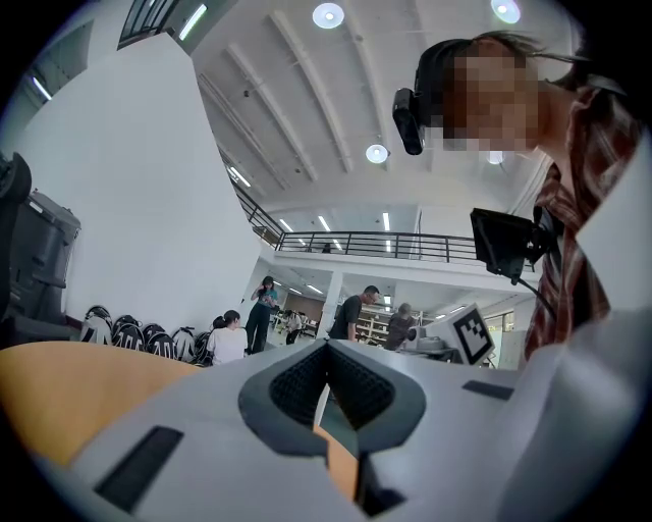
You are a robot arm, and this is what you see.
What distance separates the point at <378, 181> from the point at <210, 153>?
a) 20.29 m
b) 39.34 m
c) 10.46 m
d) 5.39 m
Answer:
d
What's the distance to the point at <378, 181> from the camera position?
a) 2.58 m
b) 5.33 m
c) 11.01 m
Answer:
b
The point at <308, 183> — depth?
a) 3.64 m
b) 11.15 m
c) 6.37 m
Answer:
c
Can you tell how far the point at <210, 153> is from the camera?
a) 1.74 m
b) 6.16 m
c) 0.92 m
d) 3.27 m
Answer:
a
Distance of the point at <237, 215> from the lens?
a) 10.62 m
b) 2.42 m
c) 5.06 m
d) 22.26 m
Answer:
b
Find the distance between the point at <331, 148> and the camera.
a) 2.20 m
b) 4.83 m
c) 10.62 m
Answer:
b
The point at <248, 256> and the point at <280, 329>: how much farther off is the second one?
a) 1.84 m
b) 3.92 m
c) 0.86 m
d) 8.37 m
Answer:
b
